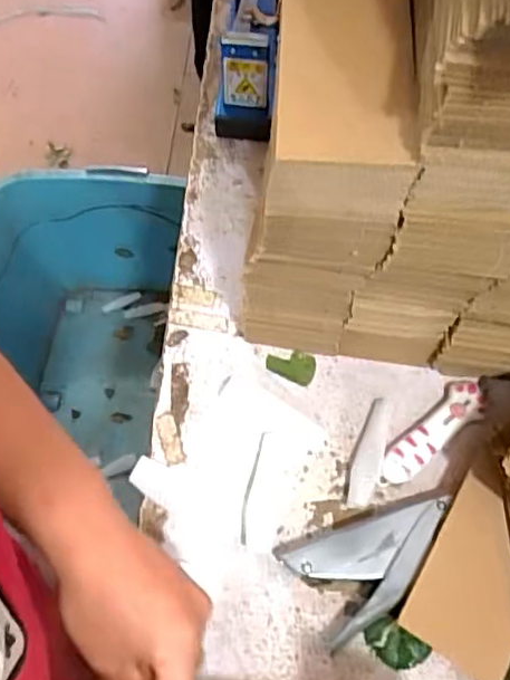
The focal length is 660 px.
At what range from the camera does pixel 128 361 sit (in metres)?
1.515

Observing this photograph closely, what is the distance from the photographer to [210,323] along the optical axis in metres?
0.582

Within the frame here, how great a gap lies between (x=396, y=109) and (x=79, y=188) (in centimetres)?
103.7

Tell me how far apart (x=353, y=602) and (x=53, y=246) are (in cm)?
116.4

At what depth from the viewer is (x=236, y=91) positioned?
0.629 m

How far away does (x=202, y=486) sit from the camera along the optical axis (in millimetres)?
521

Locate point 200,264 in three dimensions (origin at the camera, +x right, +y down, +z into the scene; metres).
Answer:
(-0.051, -0.072, 0.608)

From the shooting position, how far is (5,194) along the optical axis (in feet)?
4.324

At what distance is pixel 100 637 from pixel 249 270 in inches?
9.74

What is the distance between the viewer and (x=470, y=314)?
478 millimetres

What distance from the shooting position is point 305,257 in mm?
437

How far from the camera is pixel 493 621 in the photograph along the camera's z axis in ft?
1.591

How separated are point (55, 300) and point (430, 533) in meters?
1.312

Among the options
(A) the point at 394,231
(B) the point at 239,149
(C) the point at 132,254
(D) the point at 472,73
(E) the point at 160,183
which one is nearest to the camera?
(D) the point at 472,73

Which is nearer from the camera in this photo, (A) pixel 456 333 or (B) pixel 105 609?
(B) pixel 105 609

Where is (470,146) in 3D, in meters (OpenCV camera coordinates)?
(0.112, -0.101, 0.335)

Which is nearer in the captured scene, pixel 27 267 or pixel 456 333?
pixel 456 333

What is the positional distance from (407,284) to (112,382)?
114.2cm

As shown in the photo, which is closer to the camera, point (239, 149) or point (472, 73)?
point (472, 73)

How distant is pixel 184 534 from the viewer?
508 millimetres

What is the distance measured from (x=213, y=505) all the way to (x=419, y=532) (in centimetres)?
15.4

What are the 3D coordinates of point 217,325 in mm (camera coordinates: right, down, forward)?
(-34, -14, 582)

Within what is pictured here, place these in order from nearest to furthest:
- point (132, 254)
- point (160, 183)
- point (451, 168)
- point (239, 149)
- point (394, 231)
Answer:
point (451, 168) → point (394, 231) → point (239, 149) → point (160, 183) → point (132, 254)
